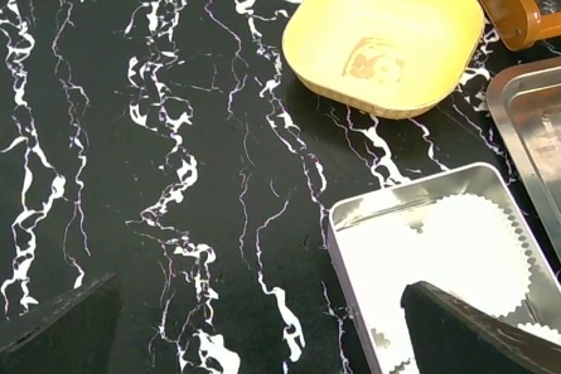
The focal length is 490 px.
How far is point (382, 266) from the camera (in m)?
0.313
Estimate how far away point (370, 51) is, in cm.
42.2
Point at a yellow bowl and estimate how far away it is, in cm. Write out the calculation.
Location: (382, 37)
Edge pixels: (299, 7), (464, 66)
Apparent size = √((464 - 299)² + (66 - 7)²) = 175 px
Real size ≈ 14.2 cm
Distance from the camera = focal length × real size / apparent size = 490 × 14.2 / 175 = 39.8 cm
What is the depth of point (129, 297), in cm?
35.1
